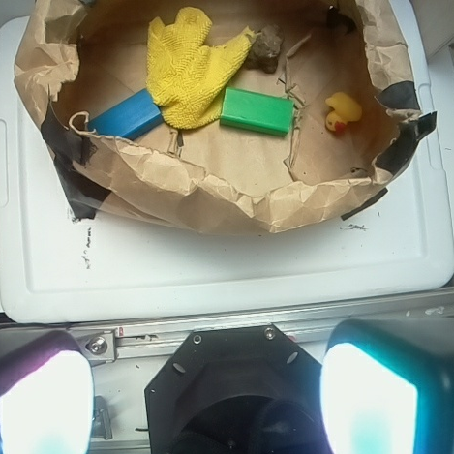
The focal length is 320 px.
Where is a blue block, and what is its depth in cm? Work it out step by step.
Pixel: (126, 115)
Edge pixels: (116, 106), (135, 138)
Apparent span = sqrt((135 - 116)**2 + (138 - 106)**2) = 37 px
Real span ~ 3.3 cm
Distance = focal length * real span / apparent span = 320 * 3.3 / 37 = 28.5 cm
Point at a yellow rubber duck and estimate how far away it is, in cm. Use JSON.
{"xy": [342, 110], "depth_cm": 26.5}
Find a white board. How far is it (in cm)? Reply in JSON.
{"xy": [221, 271], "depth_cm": 28.2}
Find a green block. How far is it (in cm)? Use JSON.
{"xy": [257, 110], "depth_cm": 27.2}
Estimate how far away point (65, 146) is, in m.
0.18
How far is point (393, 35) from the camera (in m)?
0.18
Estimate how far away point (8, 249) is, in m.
0.28
